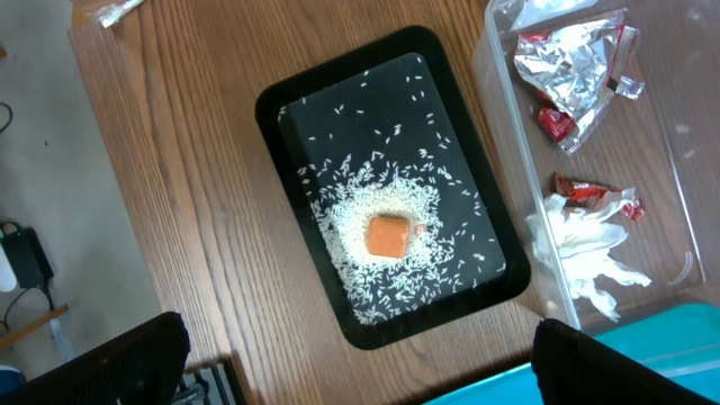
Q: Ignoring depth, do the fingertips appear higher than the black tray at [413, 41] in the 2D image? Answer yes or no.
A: no
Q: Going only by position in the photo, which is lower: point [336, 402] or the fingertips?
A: point [336, 402]
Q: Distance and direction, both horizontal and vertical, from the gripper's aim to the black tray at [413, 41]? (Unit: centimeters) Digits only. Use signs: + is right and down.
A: (5.3, -5.8)
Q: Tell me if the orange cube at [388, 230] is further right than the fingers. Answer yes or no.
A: yes
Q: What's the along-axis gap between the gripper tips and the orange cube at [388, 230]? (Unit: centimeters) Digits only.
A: 23.7
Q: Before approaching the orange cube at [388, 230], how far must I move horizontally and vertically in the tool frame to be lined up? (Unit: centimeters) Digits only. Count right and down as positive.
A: (2.7, 10.7)
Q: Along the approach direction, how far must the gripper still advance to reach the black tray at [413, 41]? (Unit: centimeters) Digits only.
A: 33.1
